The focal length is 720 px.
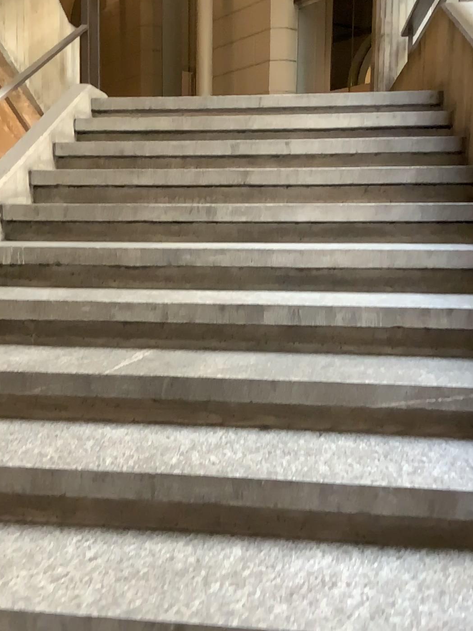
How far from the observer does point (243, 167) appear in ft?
11.1

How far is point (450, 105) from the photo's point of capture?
11.9 ft

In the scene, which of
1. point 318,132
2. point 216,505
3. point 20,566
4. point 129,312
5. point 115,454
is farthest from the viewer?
point 318,132

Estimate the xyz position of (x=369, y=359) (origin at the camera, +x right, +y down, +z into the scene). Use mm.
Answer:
(381, 127, 2080)

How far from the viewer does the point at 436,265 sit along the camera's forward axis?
7.99 ft

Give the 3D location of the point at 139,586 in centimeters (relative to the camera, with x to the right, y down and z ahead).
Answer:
(-19, 53, 142)

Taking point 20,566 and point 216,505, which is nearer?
point 20,566

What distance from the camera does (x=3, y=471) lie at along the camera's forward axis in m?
1.68

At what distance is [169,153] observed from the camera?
11.6 ft

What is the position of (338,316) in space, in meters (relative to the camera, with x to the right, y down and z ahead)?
(0.32, 0.00, 2.25)

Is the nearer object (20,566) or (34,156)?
(20,566)

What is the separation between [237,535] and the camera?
1.62 meters

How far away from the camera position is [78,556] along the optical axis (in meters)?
1.53

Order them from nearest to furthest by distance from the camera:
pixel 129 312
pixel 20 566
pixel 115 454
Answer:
pixel 20 566 → pixel 115 454 → pixel 129 312

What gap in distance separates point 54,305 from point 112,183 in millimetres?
1108

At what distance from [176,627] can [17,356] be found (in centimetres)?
102

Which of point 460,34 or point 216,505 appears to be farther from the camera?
point 460,34

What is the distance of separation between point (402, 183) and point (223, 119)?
3.78ft

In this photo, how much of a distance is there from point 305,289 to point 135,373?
718 millimetres

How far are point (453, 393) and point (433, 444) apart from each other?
17cm

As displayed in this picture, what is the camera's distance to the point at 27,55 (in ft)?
11.7

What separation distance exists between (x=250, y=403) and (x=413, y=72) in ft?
10.1

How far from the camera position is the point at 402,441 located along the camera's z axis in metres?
1.82
